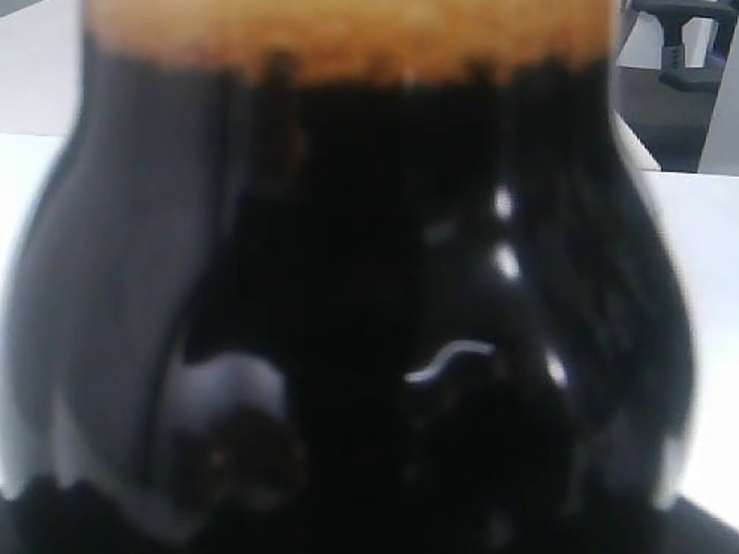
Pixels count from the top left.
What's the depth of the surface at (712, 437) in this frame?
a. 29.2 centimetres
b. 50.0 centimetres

a.

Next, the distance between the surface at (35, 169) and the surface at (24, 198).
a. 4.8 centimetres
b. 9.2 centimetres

a.

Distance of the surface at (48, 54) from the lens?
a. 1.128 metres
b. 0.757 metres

b.

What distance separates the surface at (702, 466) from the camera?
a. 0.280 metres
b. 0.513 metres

a.

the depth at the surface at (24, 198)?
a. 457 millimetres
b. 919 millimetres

a.

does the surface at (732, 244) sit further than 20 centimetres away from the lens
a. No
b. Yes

b.

